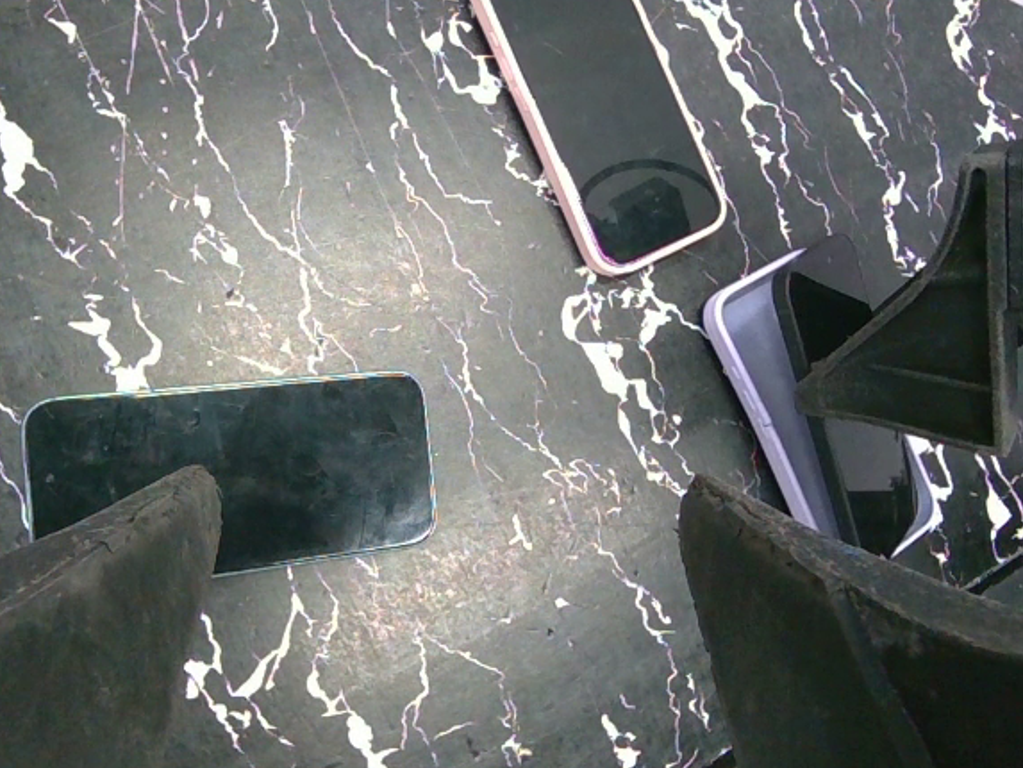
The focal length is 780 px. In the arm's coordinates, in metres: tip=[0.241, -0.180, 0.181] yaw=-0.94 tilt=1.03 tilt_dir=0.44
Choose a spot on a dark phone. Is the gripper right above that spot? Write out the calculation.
Dark phone: at (313, 449)
Where the gripper would land: (331, 488)
Gap right in the image ≈ -0.007 m
Gap up in the image ≈ 0.015 m
Image right, in the arm's axes = (cos(yaw), sin(yaw)) = (cos(-0.94), sin(-0.94)) = (0.590, -0.808)
Image up, in the arm's axes = (-sin(yaw), cos(yaw)) = (0.808, 0.590)
Move = gap right × image right + gap up × image up = -0.007 × (0.590, -0.808) + 0.015 × (0.808, 0.590) = (0.008, 0.015) m
Target = tip + move = (0.241, -0.180) + (0.008, 0.015) = (0.249, -0.165) m
Distance to move = √(0.008² + 0.015²) = 0.017 m
Lined up (within 0.02 m)? 0.017 < 0.02, so yes
